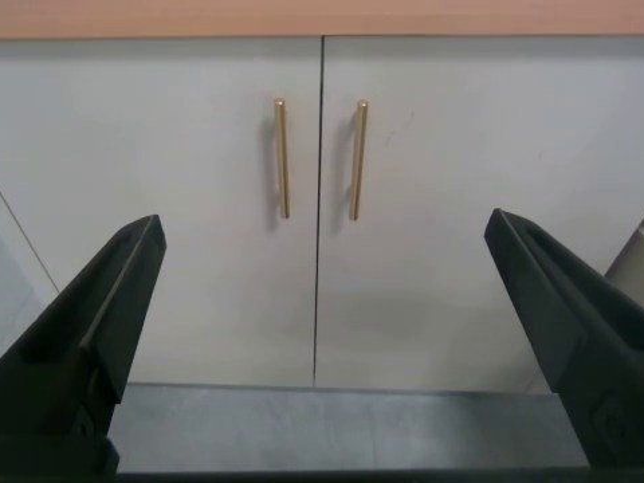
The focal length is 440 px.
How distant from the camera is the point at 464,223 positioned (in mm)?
529

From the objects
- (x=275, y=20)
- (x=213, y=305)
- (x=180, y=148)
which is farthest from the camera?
(x=213, y=305)

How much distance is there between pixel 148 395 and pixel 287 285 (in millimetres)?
491

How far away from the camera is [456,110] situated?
16.74 inches

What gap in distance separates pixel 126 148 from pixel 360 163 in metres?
0.243

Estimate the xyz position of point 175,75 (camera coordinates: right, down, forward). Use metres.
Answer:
(-0.135, -0.151, 0.394)

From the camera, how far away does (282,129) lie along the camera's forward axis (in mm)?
433

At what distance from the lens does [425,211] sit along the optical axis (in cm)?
51.4

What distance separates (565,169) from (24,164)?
1.914 feet

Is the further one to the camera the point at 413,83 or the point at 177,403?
the point at 177,403

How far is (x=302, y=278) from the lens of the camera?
1.925 ft

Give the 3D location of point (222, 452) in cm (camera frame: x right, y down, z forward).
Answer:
(-18.9, 39.8, 80.9)

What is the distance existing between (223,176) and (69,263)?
26.9 cm

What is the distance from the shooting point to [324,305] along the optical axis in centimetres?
62.5

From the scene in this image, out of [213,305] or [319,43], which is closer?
[319,43]

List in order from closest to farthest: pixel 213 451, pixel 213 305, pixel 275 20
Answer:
pixel 275 20, pixel 213 305, pixel 213 451

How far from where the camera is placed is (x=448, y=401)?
0.902 meters

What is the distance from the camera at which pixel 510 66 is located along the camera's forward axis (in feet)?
1.302

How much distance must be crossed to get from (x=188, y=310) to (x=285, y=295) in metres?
0.148

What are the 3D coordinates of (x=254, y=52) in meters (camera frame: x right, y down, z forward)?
(-0.060, -0.165, 0.382)

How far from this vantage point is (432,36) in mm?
379

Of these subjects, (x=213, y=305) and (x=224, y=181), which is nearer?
(x=224, y=181)

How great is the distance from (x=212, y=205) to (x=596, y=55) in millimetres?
397
